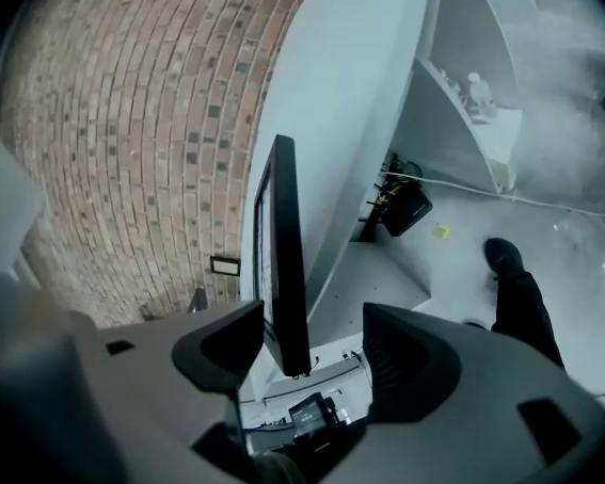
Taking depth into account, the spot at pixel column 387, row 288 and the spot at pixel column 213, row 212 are 801 millimeters apart.
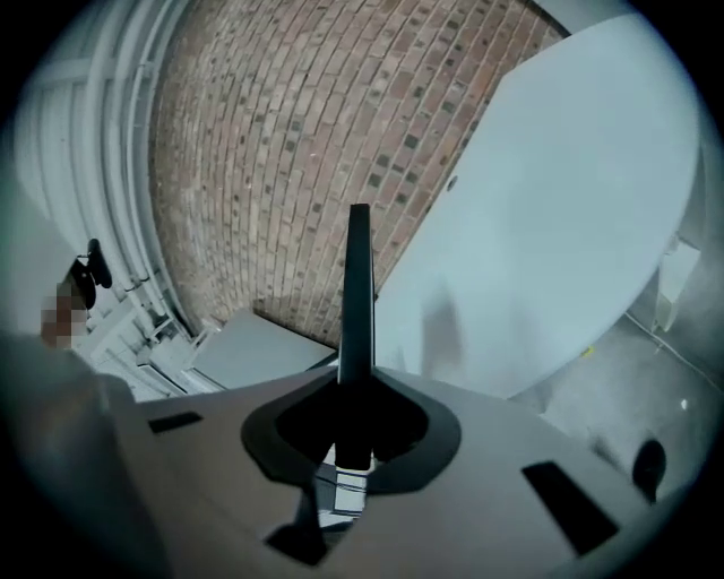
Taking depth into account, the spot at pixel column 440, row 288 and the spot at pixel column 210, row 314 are 1954 millimeters apart.
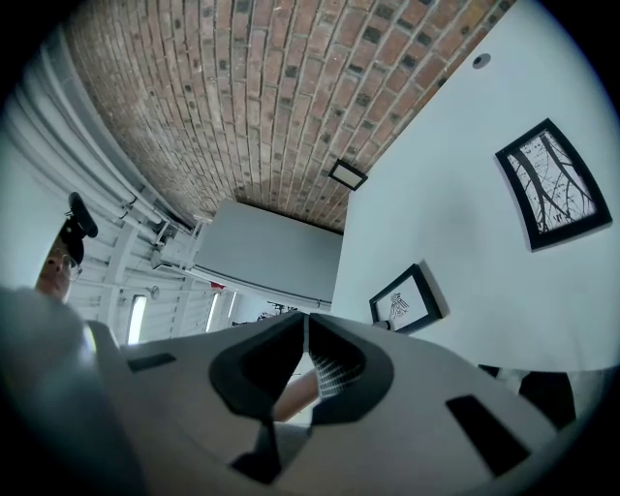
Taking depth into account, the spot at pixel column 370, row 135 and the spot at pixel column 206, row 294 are 5281 millimeters apart.
